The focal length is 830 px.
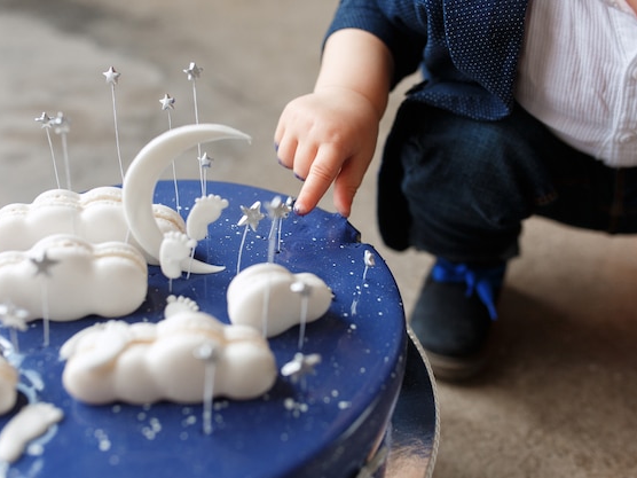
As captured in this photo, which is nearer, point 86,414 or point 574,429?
point 86,414

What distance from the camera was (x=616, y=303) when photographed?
1008 mm

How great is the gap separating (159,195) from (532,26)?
1.21ft

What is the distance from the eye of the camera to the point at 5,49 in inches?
58.4

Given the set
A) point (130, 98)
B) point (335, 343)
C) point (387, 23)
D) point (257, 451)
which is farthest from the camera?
point (130, 98)

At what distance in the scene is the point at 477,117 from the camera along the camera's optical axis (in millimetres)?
820

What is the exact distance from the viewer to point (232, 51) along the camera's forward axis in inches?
59.7

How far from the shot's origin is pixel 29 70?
4.63 feet

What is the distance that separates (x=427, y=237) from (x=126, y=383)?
0.50m

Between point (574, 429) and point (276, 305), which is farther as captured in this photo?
point (574, 429)

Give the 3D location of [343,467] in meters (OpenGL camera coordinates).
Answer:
(0.01, -0.14, -0.49)

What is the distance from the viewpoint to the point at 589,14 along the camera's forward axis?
737 millimetres

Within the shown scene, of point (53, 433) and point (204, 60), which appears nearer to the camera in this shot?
point (53, 433)

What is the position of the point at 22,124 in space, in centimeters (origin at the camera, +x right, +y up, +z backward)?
(-46, 18, -127)

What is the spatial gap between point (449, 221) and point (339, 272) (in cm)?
30

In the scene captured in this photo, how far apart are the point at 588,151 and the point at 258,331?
0.46m

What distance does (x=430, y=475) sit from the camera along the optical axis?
0.61m

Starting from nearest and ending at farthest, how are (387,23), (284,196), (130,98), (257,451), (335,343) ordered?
1. (257,451)
2. (335,343)
3. (284,196)
4. (387,23)
5. (130,98)

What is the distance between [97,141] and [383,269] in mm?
758

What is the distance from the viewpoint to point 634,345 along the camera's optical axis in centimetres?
95

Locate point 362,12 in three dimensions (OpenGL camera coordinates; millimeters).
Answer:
(44, 226, -823)

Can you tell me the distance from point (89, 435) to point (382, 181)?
1.71 ft

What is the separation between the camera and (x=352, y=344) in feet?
1.74
